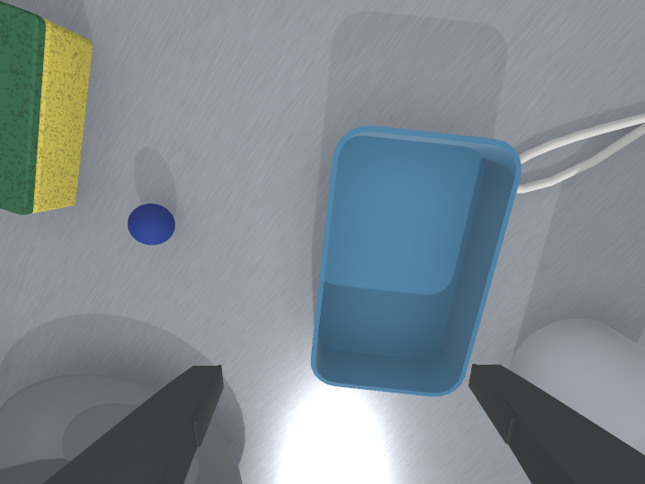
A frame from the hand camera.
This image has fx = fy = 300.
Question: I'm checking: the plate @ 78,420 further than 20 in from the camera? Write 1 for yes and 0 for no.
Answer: 0

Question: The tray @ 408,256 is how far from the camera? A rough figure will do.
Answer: 9 in.

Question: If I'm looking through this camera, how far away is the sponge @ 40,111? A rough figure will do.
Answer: 7 in.

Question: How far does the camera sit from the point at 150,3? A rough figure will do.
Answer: 7 in.

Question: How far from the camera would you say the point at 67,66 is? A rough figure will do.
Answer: 7 in.

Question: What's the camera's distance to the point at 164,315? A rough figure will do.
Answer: 10 in.

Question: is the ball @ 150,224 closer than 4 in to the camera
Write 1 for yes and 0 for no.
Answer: 0

